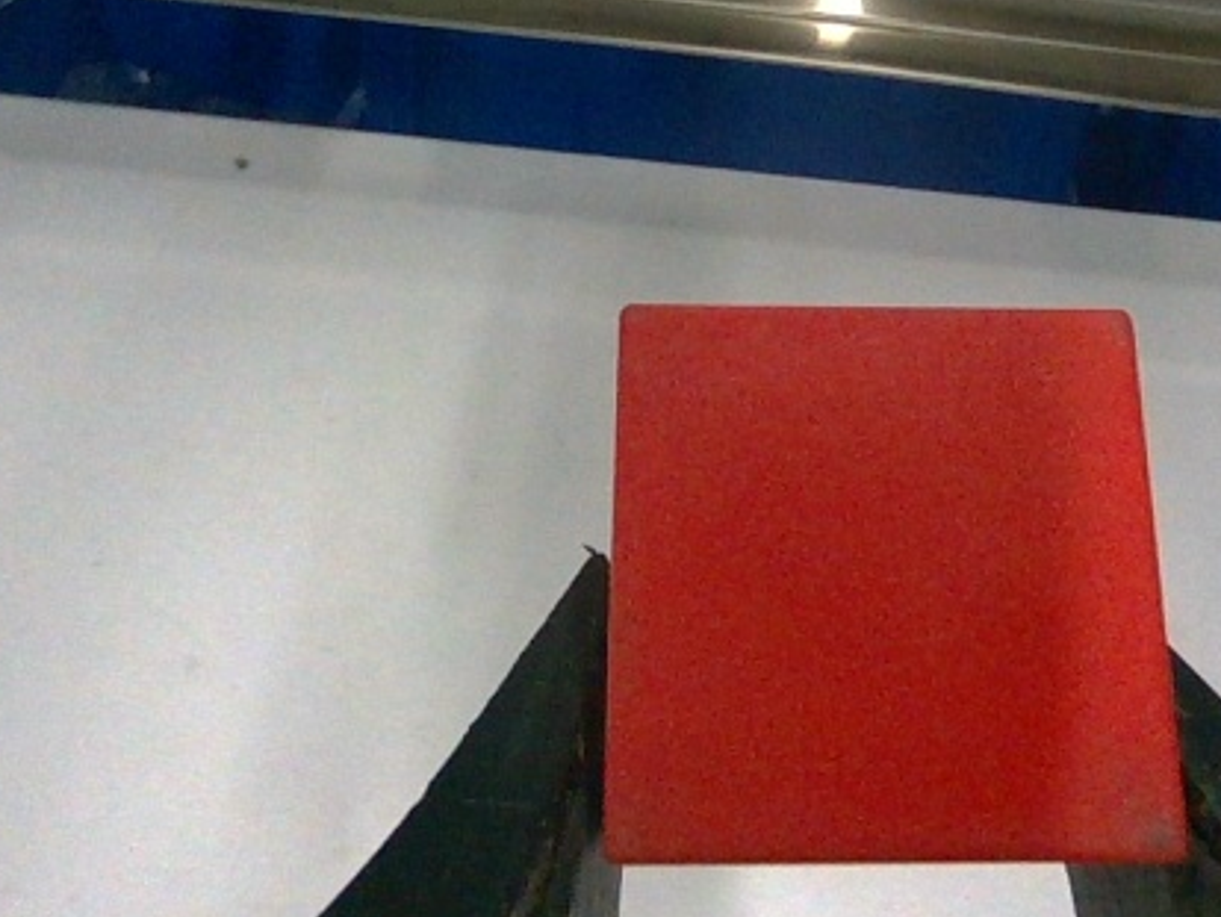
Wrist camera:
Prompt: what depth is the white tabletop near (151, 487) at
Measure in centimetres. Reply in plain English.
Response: The white tabletop near (151, 487) is at a depth of 33.9 cm.

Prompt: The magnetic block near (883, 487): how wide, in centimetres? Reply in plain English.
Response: Side to side, the width of the magnetic block near (883, 487) is about 3.5 cm.

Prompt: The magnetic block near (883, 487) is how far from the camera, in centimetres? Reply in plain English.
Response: The magnetic block near (883, 487) is at a depth of 7.8 cm.

